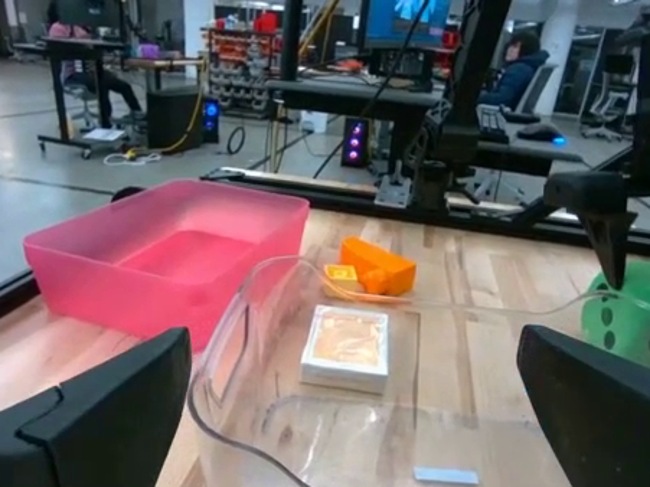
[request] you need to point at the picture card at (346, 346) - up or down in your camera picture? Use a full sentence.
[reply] In the camera picture, the jaws need to travel toward the picture card at (346, 346) by going down.
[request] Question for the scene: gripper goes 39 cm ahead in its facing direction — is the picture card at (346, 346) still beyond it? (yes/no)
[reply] No
